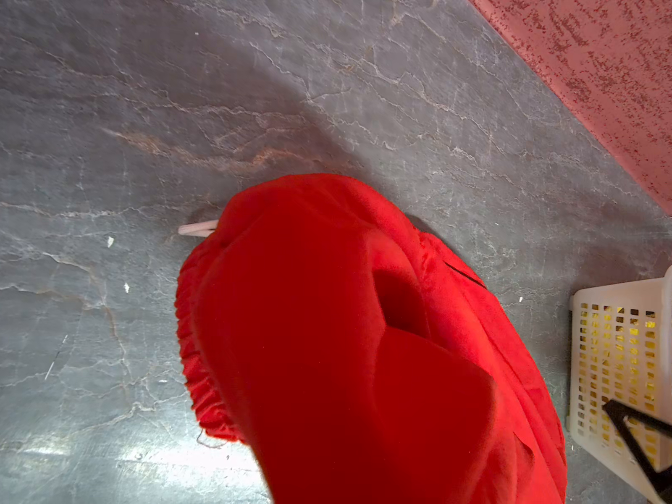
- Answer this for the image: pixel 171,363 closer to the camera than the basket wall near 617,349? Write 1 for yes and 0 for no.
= 1
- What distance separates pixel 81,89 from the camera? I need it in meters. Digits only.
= 0.173
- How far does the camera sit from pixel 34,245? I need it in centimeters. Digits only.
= 16.1
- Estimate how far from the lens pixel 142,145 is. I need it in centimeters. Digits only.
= 18.7
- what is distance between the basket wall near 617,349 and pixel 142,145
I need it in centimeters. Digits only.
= 54.3
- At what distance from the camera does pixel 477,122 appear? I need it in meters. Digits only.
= 0.338
